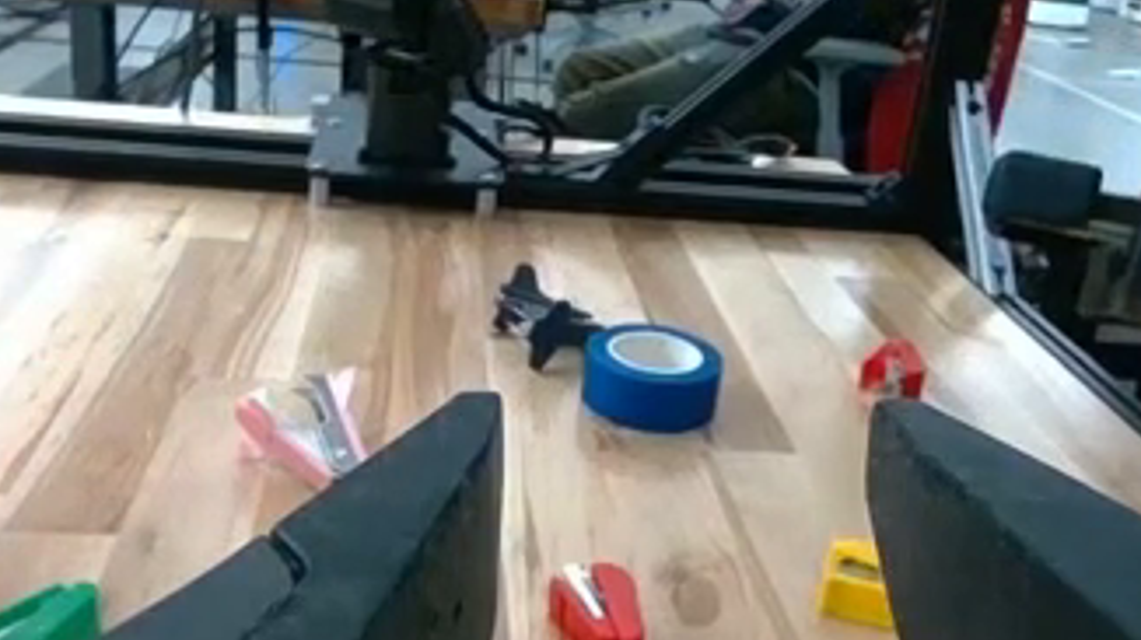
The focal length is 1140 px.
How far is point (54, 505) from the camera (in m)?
0.402
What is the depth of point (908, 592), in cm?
9.5
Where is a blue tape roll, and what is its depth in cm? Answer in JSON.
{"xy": [649, 365], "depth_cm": 52.5}
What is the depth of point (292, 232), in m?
0.676
